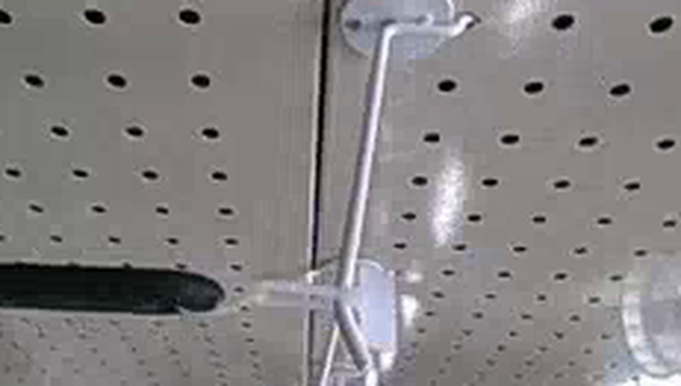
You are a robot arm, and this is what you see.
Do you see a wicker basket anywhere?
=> No.
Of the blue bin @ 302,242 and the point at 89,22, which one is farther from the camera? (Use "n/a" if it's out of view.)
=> n/a
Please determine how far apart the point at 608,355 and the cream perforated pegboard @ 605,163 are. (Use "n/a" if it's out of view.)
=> 24.9 centimeters.
